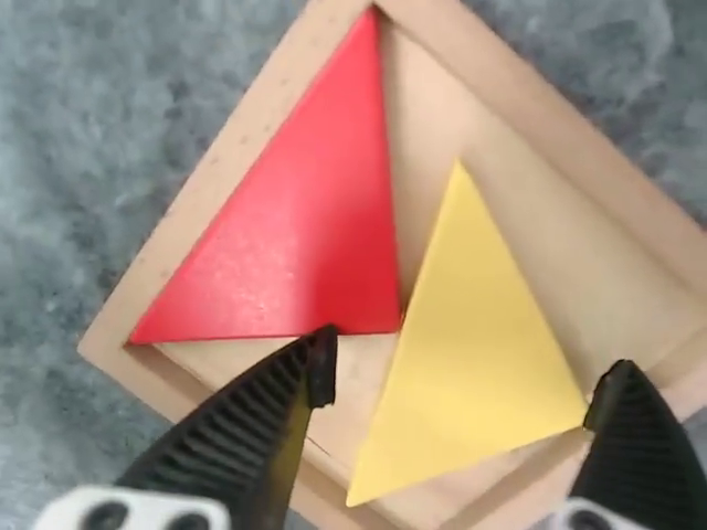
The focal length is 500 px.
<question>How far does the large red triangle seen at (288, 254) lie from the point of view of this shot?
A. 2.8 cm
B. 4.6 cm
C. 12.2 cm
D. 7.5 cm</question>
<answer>C</answer>
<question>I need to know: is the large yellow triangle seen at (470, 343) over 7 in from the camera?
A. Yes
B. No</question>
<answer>B</answer>
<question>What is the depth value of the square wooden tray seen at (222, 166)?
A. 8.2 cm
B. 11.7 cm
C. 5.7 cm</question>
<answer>B</answer>
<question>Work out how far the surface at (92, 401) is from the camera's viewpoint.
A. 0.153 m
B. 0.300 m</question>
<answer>A</answer>
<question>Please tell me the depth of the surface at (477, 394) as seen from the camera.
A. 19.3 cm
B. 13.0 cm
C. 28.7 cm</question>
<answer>B</answer>
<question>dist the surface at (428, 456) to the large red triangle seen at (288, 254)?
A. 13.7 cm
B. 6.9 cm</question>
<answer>B</answer>
